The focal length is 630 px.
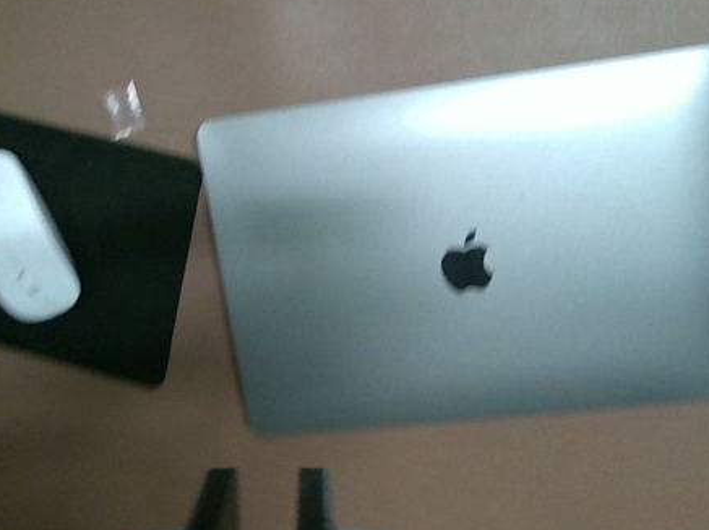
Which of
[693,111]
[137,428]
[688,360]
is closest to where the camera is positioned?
[693,111]

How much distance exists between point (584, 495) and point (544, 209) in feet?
0.645

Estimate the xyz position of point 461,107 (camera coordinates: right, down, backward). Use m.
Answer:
(0.062, -0.092, -0.372)

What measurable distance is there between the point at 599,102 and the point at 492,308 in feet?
0.441

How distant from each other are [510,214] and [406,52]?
0.114 metres

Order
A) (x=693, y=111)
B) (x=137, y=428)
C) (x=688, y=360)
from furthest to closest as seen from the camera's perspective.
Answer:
(x=137, y=428), (x=688, y=360), (x=693, y=111)

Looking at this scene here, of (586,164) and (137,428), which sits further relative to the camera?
(137,428)

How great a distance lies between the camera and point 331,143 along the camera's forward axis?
37.8 centimetres

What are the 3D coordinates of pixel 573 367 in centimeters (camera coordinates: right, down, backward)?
(13.6, 6.4, -40.4)

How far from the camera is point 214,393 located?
424mm

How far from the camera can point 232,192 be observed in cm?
38.6

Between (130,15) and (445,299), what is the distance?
260 mm

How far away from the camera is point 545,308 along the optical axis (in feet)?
1.299

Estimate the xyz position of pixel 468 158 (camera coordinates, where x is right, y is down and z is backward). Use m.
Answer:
(0.066, -0.063, -0.378)

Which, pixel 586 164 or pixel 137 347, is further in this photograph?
pixel 137 347

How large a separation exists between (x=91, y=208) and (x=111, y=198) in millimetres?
15

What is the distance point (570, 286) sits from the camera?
392mm

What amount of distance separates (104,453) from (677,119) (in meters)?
0.429

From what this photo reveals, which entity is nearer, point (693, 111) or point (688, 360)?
point (693, 111)

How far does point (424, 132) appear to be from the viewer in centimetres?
37.5

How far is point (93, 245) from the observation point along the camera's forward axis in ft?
1.325

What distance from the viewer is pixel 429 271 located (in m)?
0.393

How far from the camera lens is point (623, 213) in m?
0.382
